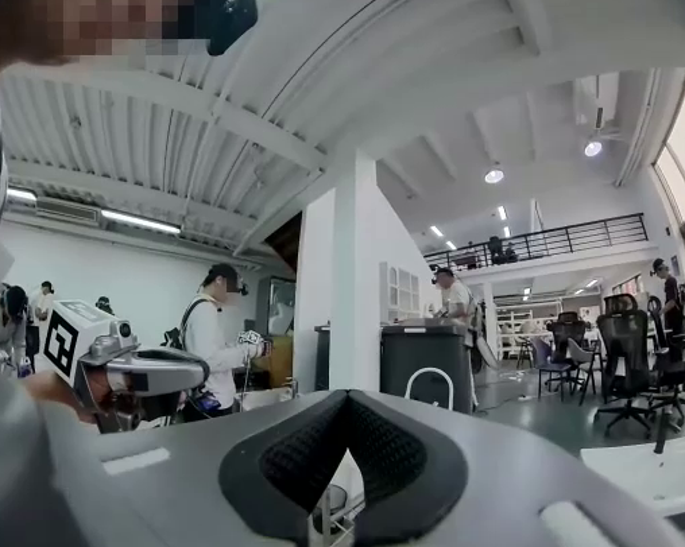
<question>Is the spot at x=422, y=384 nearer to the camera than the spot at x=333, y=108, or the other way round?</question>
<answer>The spot at x=422, y=384</answer>
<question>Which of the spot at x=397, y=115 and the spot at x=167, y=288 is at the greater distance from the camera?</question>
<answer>The spot at x=167, y=288</answer>
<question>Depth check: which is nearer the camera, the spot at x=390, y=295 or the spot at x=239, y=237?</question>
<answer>The spot at x=390, y=295</answer>
